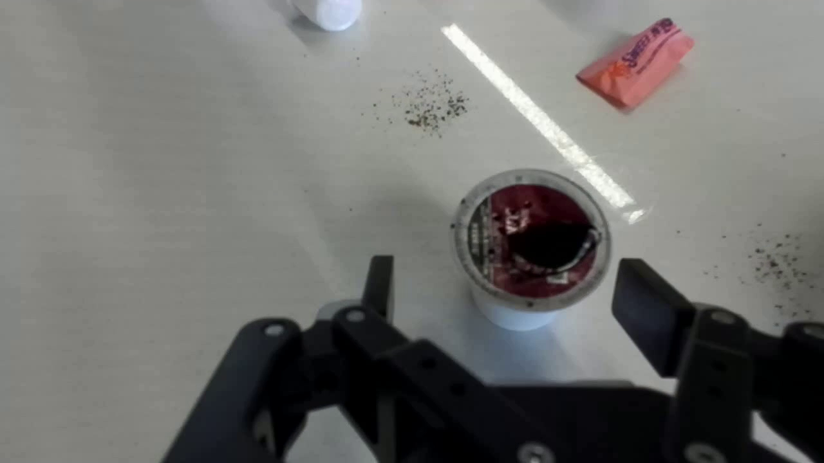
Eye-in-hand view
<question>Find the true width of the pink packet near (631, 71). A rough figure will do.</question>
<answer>Approx. 1 inch.</answer>
